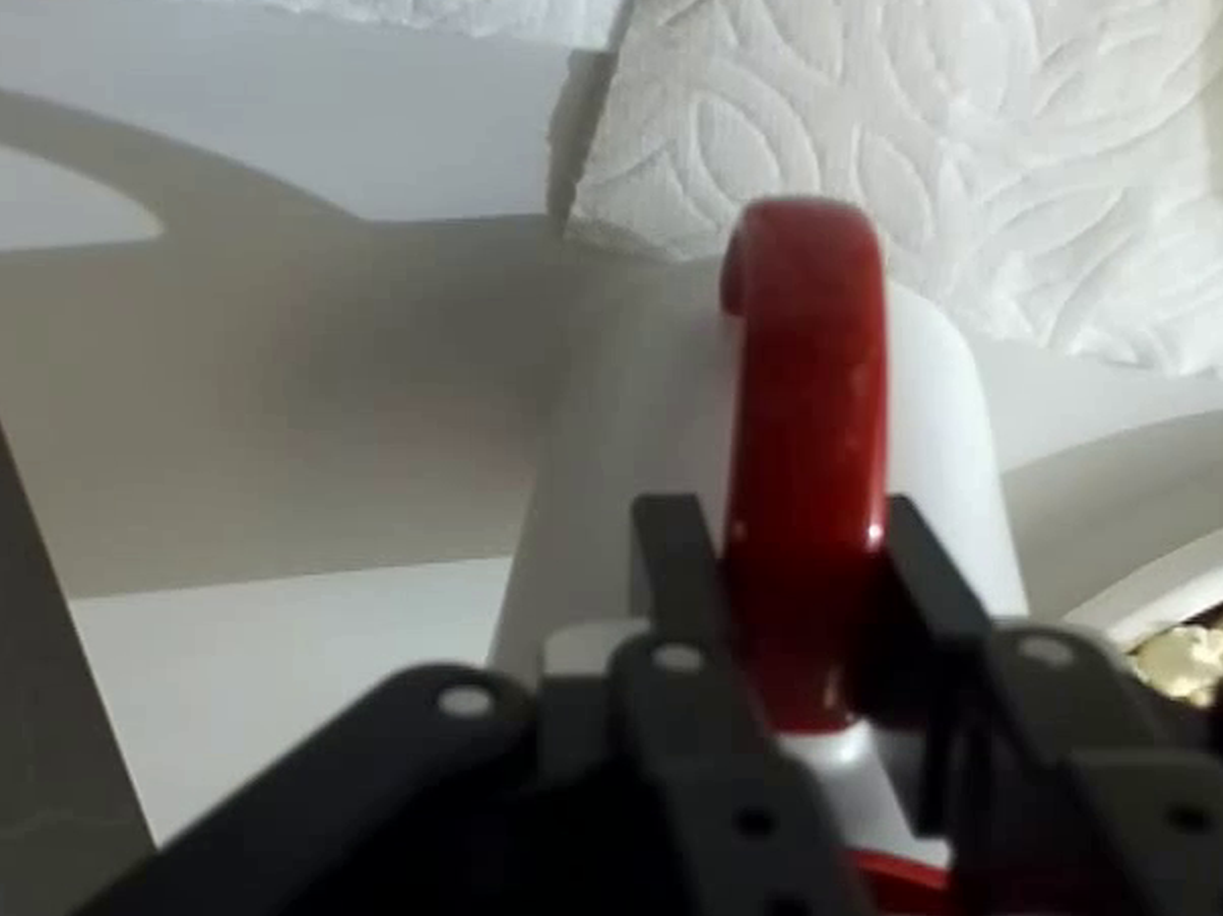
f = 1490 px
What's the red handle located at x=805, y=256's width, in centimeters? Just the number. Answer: 1.6
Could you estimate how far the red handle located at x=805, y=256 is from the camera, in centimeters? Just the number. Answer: 16.7
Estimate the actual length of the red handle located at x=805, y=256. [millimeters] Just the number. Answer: 61
